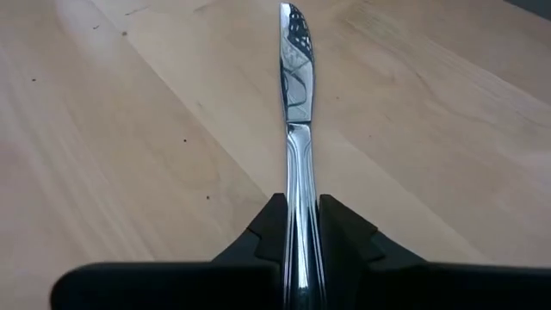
Q1. Estimate how far from the lens the spot at pixel [249, 205] is. Tell me briefly.
A1. About 10.9 centimetres from the camera.

Q2. Checking: how far is the spot at pixel [165, 258] from my camera right now? Tell me briefly.
A2. Around 9.9 centimetres.

Q3. How far is the spot at pixel [485, 207] away from the spot at pixel [249, 205]? Tell me briefly.
A3. Approximately 9.3 centimetres.

Q4. Kindly provide the distance between the spot at pixel [27, 147] and the spot at pixel [495, 78]. Tell me briefly.
A4. Roughly 23.1 centimetres.

Q5. Depth to the spot at pixel [58, 207], please. Tell me briefly.
A5. Depth: 11.0 centimetres.

Q6. If I'm looking through this camera, how far away is the spot at pixel [164, 207]? Answer in a sentence.
A6. Its depth is about 11.0 centimetres.

